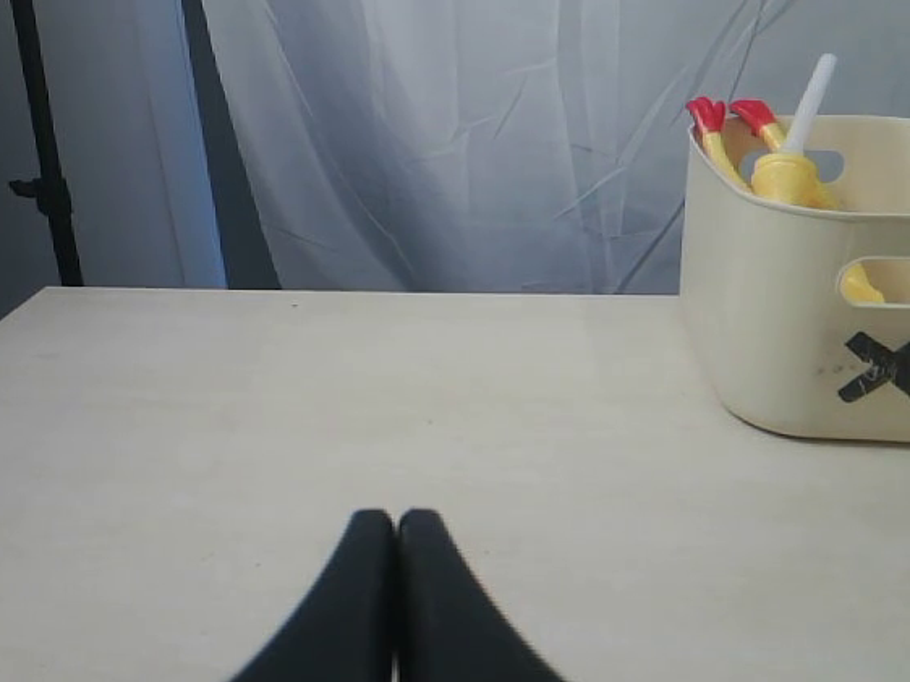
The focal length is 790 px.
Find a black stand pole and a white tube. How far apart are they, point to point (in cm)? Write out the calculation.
Black stand pole: at (47, 190), depth ≈ 80.9 cm
White tube: at (807, 112), depth ≈ 56.1 cm
Gap across the image ≈ 63.5 cm
Depth gap = 80.9 - 56.1 = 24.8 cm
Distance = √(gap across the image² + depth gap²) = √(63.5² + 24.8²) = 68.2 cm
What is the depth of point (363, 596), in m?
0.089
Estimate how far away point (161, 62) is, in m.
0.969
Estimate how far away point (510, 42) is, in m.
0.750
